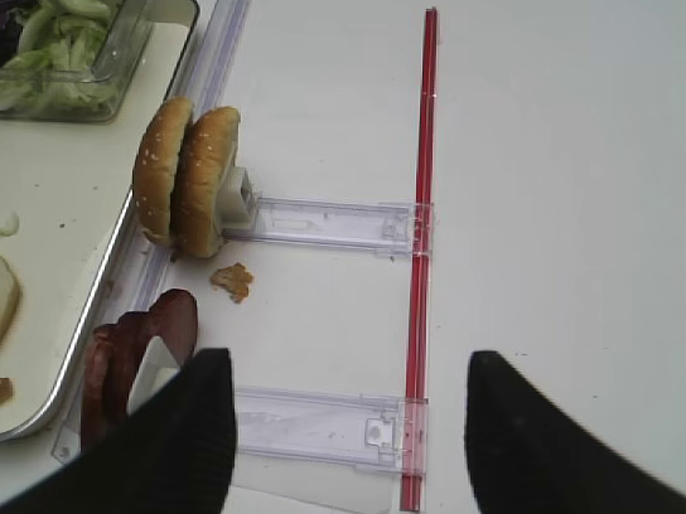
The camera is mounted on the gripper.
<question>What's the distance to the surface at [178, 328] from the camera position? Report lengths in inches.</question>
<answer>~12.6 in</answer>
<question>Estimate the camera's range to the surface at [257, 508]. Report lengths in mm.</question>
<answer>~305 mm</answer>
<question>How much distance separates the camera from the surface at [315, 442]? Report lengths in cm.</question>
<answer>~32.1 cm</answer>
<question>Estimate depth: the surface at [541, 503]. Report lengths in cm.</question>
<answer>~8.0 cm</answer>
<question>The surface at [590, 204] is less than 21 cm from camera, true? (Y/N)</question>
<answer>N</answer>
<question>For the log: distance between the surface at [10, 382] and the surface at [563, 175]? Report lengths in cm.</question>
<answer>~35.5 cm</answer>
